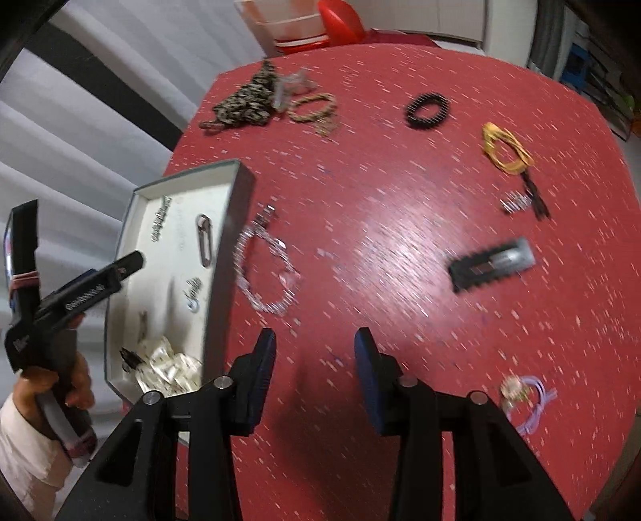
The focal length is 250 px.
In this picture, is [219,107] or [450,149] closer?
[450,149]

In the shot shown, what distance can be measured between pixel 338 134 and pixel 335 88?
9.3 cm

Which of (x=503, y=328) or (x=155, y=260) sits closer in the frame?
(x=503, y=328)

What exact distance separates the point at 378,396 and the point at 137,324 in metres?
0.324

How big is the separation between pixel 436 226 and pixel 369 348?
0.444 ft

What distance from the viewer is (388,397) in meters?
0.075

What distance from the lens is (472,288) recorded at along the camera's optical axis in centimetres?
16.6

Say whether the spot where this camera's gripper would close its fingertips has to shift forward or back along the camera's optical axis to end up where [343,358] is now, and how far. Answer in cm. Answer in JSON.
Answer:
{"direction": "forward", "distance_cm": 5.8}

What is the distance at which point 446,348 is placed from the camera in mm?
164

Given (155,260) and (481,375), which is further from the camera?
(155,260)

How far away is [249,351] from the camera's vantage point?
213mm

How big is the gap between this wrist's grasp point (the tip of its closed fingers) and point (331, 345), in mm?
68

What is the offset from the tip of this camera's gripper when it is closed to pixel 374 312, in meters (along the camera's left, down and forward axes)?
(-0.046, -0.006, 0.058)

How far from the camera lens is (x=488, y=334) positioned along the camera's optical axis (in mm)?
155

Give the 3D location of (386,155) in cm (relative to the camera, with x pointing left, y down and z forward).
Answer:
(-7.0, -11.3, 21.1)

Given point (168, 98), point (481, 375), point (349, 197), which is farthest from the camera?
point (168, 98)

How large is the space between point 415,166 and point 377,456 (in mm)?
259

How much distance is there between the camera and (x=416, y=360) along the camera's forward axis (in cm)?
17.0

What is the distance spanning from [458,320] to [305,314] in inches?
4.93

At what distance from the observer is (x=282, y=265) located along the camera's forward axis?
0.719ft

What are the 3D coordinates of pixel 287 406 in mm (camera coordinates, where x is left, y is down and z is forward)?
(23, 116, 192)

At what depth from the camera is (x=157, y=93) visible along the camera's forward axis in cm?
38.0

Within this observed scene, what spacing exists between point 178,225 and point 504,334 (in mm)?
360

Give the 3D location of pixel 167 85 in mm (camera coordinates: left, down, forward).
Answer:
(353, -451, 383)

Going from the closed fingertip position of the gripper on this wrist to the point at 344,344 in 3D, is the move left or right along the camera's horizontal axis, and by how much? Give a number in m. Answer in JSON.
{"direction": "right", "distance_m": 0.023}

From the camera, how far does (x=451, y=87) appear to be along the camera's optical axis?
20.5 centimetres

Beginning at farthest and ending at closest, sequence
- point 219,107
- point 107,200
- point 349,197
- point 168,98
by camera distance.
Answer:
point 168,98, point 107,200, point 219,107, point 349,197
